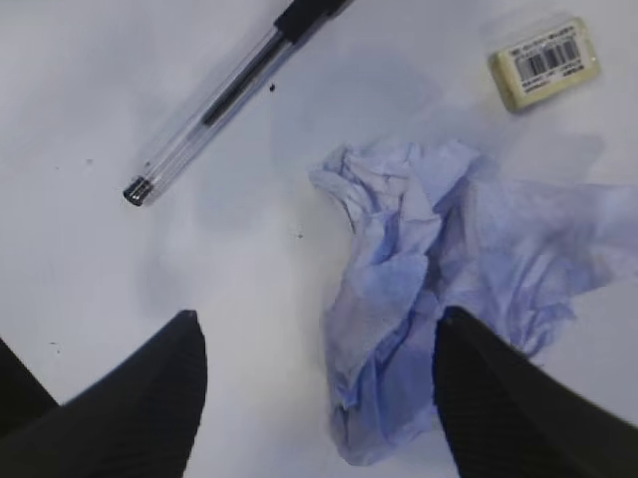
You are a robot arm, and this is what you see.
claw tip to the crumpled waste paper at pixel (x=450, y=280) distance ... 0.055m
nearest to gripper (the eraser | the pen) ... The pen
